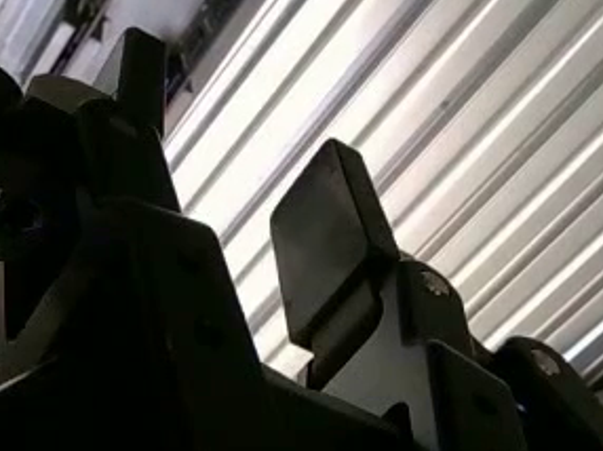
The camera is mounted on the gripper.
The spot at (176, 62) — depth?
285 millimeters from the camera.
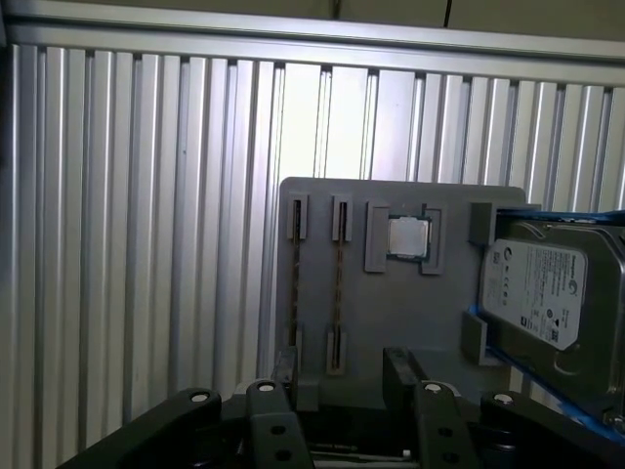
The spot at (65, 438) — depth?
343 millimeters from the camera.
